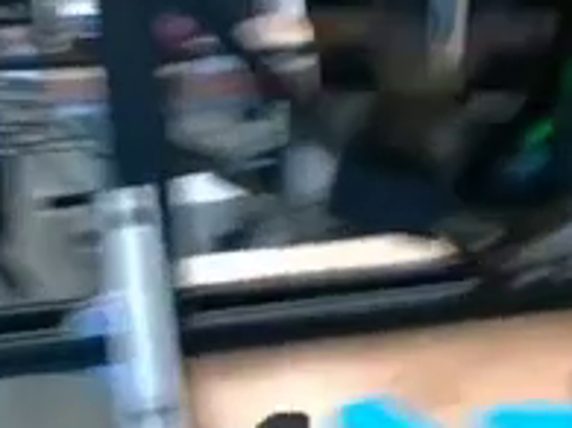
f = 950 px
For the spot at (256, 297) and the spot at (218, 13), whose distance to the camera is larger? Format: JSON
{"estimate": "spot at (256, 297)"}
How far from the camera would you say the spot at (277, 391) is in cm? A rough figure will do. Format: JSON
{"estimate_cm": 54}
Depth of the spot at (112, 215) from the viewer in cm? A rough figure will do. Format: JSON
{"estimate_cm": 55}
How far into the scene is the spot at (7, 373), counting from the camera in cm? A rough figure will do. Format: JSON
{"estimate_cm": 57}
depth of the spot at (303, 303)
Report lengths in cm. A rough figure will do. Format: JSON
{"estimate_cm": 61}
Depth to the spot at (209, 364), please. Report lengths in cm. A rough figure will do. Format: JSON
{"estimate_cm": 58}
